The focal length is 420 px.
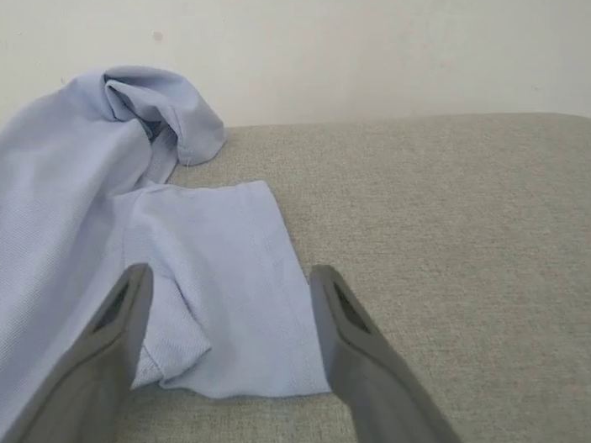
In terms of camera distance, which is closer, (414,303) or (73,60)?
(414,303)

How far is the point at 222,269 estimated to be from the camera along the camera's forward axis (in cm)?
22.0

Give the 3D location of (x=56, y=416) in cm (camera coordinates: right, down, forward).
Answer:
(-3.7, 3.1, 6.0)

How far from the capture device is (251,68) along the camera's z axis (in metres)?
0.483

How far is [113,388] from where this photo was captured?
75mm

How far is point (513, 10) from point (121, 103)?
1.378 ft

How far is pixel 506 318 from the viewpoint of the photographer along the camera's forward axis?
212 millimetres

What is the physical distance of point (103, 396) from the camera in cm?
7.1

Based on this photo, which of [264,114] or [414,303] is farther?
[264,114]

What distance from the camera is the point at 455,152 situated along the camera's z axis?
0.340m

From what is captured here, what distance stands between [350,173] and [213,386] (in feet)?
0.617

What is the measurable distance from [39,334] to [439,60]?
487 mm

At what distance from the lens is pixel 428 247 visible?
247mm

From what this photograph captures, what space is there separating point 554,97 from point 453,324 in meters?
0.457

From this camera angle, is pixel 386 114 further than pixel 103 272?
Yes

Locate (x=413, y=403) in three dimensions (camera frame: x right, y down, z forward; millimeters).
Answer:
(20, 31, 74)

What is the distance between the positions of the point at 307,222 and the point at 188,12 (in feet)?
1.014

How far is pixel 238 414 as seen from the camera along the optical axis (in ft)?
0.545

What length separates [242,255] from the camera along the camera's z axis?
0.226 metres

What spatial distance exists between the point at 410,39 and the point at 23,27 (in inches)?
16.97

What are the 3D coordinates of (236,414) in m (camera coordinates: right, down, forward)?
(-0.024, 0.078, 0.166)

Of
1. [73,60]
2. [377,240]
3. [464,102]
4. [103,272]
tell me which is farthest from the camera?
[464,102]

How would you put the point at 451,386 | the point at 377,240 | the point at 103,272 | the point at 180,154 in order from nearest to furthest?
the point at 451,386
the point at 103,272
the point at 377,240
the point at 180,154
